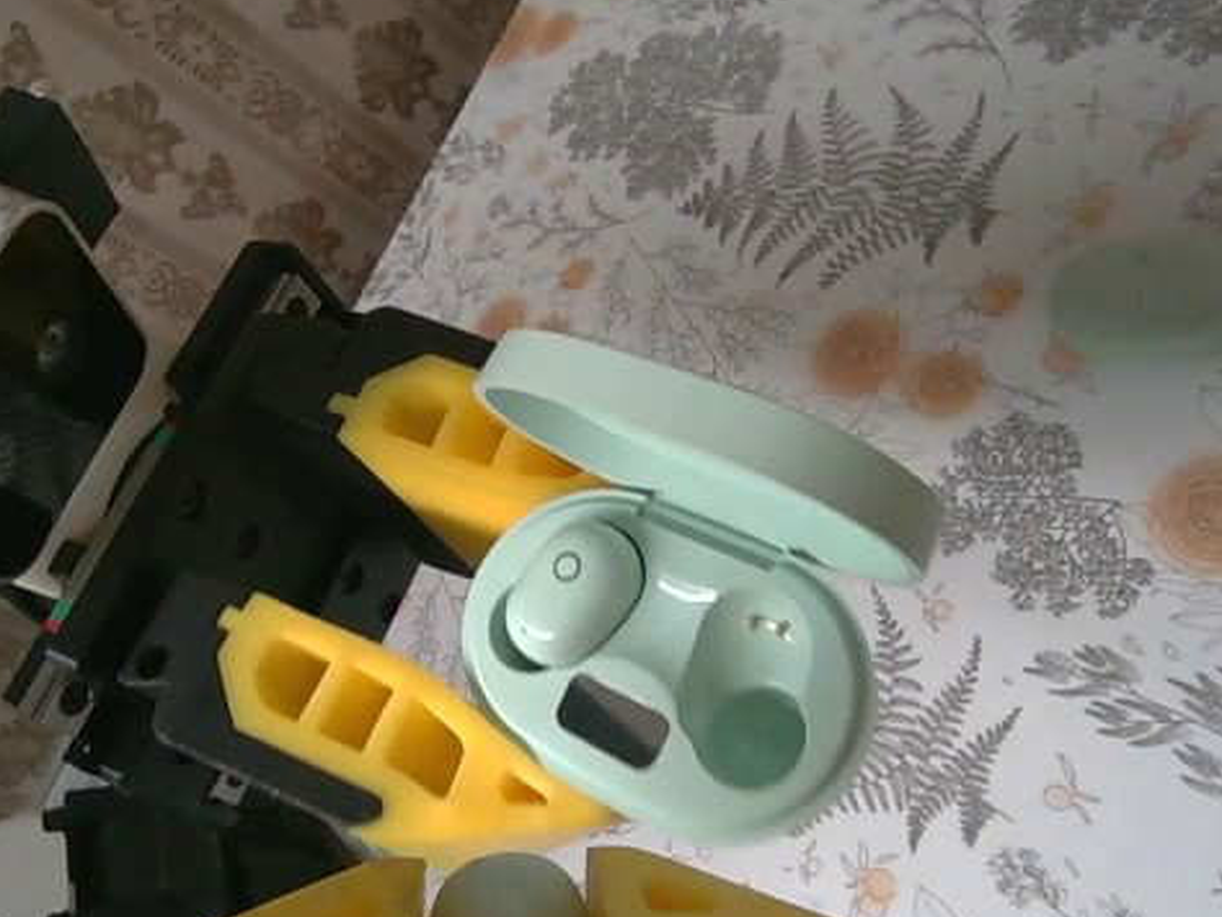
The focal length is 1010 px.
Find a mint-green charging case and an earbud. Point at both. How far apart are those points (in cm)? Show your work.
Mint-green charging case: at (719, 721), depth ≈ 13.0 cm
Earbud: at (579, 587), depth ≈ 13.8 cm
Gap across the image ≈ 2.4 cm
Depth gap = 13.8 - 13.0 = 0.8 cm
Total distance = √(gap across the image² + depth gap²) = √(2.4² + 0.8²) = 2.5 cm
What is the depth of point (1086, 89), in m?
0.39
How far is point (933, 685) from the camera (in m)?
0.36
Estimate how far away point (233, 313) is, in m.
0.19
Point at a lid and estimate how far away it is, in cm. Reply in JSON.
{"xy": [724, 453], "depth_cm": 10.2}
